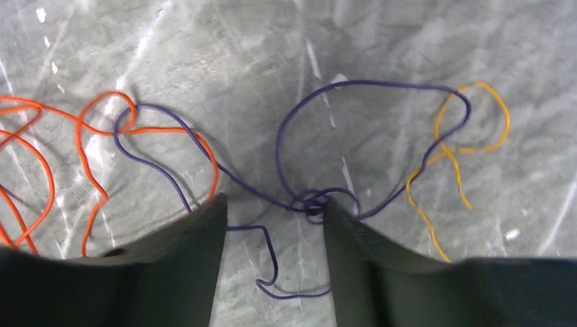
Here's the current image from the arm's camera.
> does the spot at pixel 292,256 sit further than 26 centimetres away from the lens
True or false?
false
> What is the depth value of the spot at pixel 557,250? Round it.
about 18 centimetres
> For this photo, is the spot at pixel 446,305 or the spot at pixel 550,208 closer to the camera?
the spot at pixel 446,305
> I need to know: is the spot at pixel 61,39 over 9 centimetres from the camera? True or false?
true
> Is the spot at pixel 478,274 further away from the camera than the spot at pixel 421,231? True or false?
false
